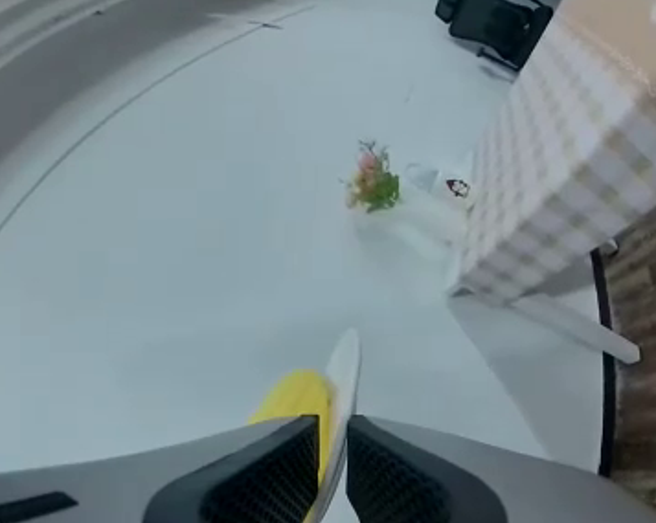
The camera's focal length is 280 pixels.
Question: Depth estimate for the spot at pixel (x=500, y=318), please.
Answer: 69.6 centimeters

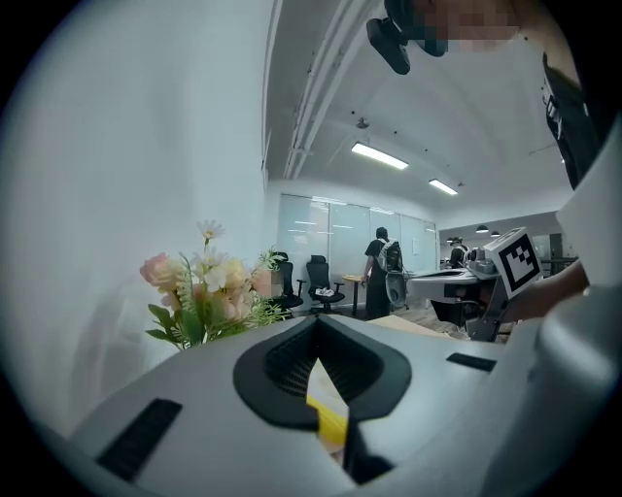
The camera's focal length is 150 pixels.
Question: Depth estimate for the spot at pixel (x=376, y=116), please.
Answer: 144.6 centimeters

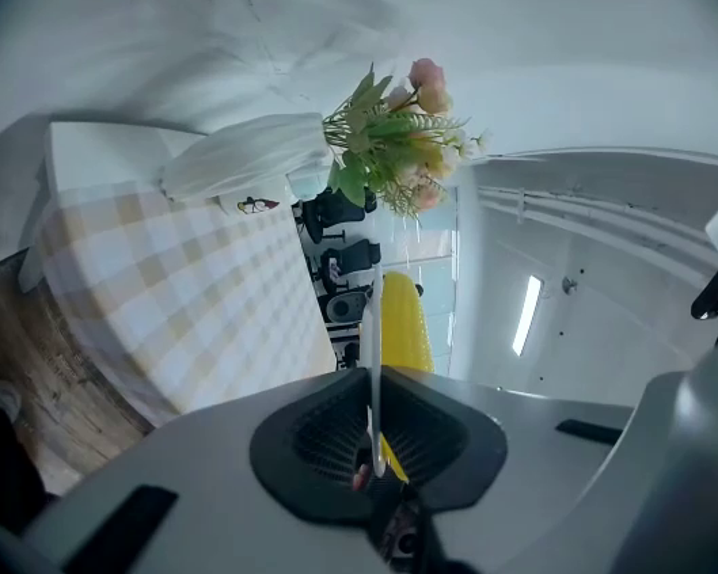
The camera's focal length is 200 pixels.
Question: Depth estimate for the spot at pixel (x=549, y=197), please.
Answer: 124.8 centimeters

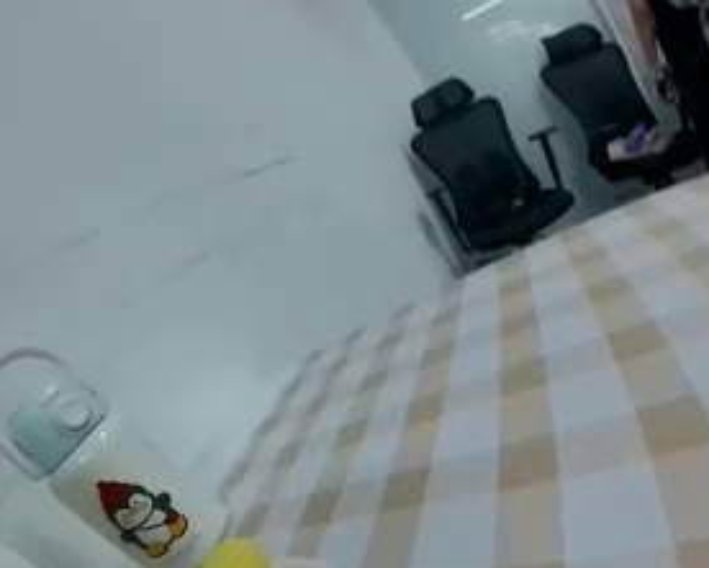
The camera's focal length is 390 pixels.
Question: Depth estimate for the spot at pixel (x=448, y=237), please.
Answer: 200.4 centimeters

